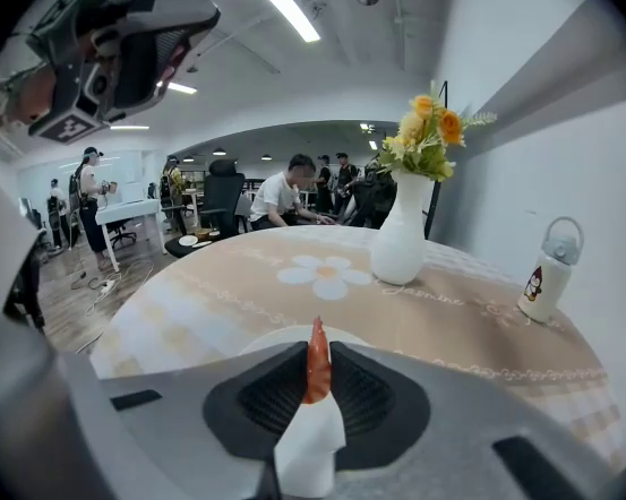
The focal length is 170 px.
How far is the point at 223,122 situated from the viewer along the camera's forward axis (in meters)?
3.601

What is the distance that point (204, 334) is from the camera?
16.6 cm

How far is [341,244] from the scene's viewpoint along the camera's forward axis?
20.37 inches

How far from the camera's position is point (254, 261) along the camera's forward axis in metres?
0.361

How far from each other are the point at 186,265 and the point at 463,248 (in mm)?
1501

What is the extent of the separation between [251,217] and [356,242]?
1.313 meters

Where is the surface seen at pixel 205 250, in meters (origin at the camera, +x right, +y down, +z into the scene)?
(-0.278, -0.001, 0.401)

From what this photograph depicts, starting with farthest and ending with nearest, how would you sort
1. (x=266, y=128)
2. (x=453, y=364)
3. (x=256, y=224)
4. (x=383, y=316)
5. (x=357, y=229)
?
(x=266, y=128)
(x=256, y=224)
(x=357, y=229)
(x=383, y=316)
(x=453, y=364)

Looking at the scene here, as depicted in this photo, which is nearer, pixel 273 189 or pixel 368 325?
pixel 368 325

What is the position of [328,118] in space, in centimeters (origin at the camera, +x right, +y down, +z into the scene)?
(26.3, -235.6, 262.9)

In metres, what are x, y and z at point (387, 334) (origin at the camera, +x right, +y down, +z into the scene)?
(0.094, 0.106, 0.189)

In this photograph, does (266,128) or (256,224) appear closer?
(256,224)

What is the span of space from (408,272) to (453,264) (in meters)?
0.298

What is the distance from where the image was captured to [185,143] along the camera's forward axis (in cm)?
448.8

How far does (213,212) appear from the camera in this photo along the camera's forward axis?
1.085m

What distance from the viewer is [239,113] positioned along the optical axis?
10.920 feet

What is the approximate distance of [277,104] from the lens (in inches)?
114.63

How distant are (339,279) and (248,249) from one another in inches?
9.89

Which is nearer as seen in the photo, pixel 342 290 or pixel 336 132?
pixel 342 290

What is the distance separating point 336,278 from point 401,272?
0.396ft

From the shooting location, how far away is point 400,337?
0.182 meters

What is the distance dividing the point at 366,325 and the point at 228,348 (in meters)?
0.169

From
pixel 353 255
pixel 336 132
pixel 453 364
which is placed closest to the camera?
pixel 453 364
